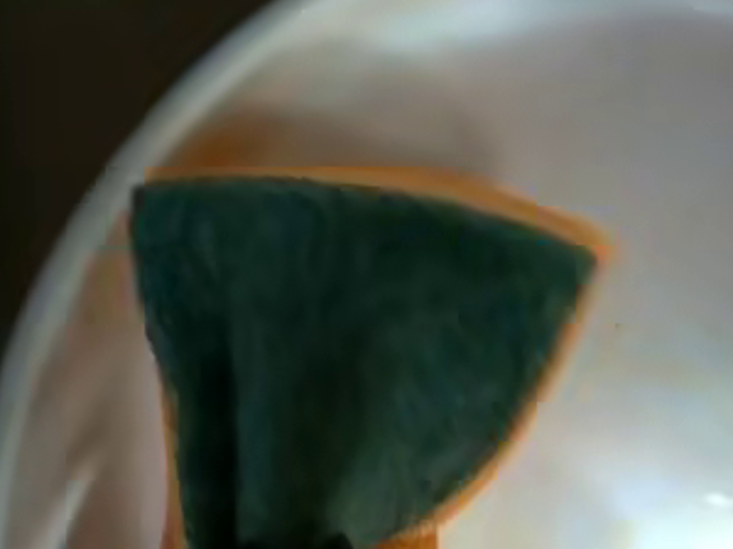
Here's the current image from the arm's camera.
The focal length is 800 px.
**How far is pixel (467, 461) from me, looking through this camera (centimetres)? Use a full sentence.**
The z-distance from the camera to pixel (467, 461) is 11.8 cm.

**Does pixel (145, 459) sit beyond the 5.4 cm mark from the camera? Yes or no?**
Yes

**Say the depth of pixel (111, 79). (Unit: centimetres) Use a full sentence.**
The distance from the camera to pixel (111, 79) is 11.4 cm.

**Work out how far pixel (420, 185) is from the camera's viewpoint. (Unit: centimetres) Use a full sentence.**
The depth of pixel (420, 185) is 11.8 cm.

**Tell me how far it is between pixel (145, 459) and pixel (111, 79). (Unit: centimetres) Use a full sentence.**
Pixel (145, 459) and pixel (111, 79) sit about 5.6 cm from each other.

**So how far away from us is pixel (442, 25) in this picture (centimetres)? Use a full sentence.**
Pixel (442, 25) has a depth from the camera of 11.5 cm.

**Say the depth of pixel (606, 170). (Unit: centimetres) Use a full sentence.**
The picture puts pixel (606, 170) at a depth of 12.5 cm.

